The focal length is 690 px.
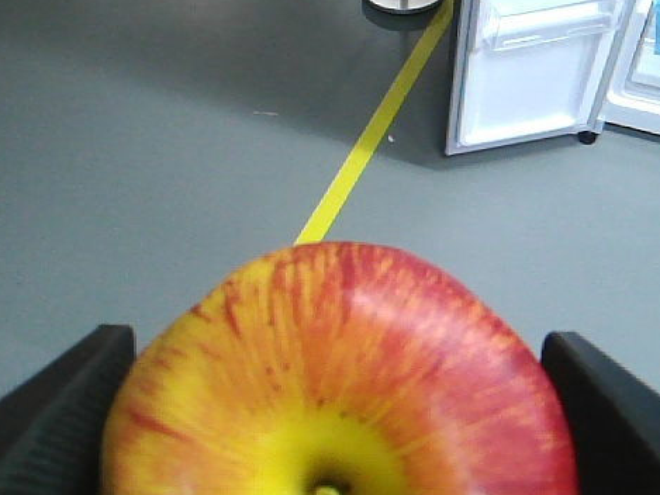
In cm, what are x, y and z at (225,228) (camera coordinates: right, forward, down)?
(-24.4, 163.0, -4.5)

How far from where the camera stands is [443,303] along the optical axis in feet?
0.333

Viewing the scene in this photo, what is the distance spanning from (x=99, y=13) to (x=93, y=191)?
808 mm

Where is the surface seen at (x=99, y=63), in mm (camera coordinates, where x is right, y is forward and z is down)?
(-686, 2061, -548)

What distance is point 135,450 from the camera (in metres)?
0.093

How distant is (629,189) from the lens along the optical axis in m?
1.622

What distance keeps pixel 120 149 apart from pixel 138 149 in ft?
0.159

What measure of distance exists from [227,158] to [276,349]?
67.50 inches

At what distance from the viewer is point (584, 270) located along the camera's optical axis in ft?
4.894

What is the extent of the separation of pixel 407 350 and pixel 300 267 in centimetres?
2.0

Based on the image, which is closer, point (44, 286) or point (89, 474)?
point (89, 474)

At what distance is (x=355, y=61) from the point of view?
198.9 centimetres

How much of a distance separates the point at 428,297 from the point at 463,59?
1.404 metres

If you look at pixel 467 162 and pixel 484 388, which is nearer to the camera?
pixel 484 388

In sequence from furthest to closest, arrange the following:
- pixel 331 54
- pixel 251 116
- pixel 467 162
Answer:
pixel 331 54 > pixel 251 116 > pixel 467 162

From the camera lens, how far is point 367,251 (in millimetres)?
107

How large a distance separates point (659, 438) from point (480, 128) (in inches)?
62.67

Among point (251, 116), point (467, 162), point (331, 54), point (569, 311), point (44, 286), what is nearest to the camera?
point (569, 311)

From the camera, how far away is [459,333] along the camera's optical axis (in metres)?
0.099

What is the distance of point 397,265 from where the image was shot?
104 millimetres

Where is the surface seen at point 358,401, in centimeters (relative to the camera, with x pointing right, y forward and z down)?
(0.4, 9.5, 2.1)

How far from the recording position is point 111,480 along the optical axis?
0.303 ft

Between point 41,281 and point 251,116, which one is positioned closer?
point 41,281
